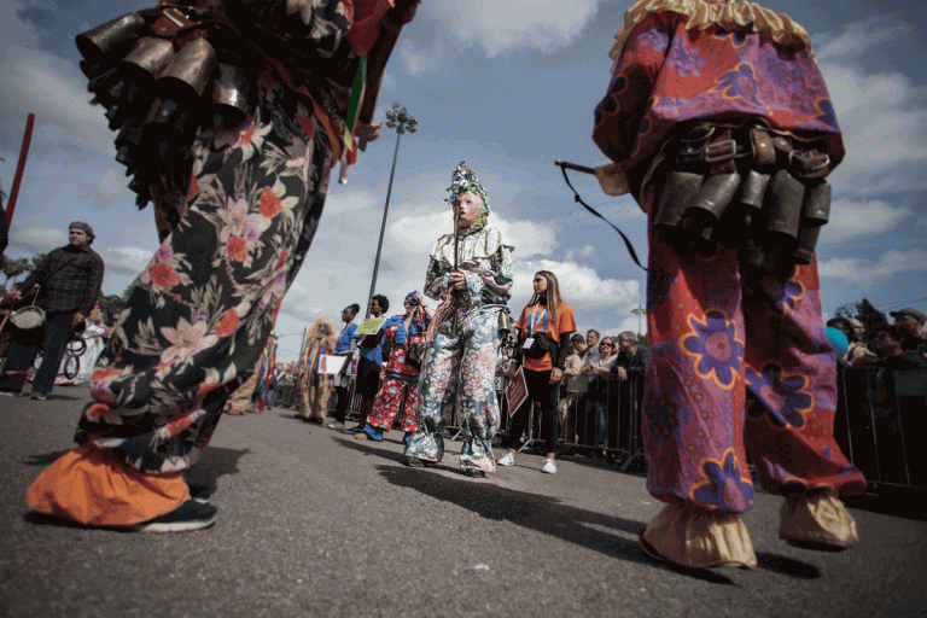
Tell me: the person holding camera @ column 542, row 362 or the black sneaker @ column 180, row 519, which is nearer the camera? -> the black sneaker
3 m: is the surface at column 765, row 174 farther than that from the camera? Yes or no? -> no
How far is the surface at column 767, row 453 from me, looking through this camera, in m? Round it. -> 1.5 m
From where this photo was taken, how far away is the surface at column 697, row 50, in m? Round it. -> 1.6 m
